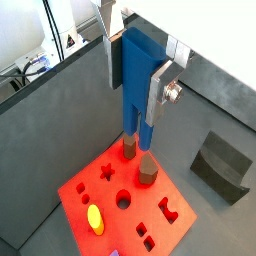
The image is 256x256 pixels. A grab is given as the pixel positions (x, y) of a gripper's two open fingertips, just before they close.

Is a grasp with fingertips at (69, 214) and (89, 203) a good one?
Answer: No

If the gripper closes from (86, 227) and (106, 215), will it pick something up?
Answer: Yes

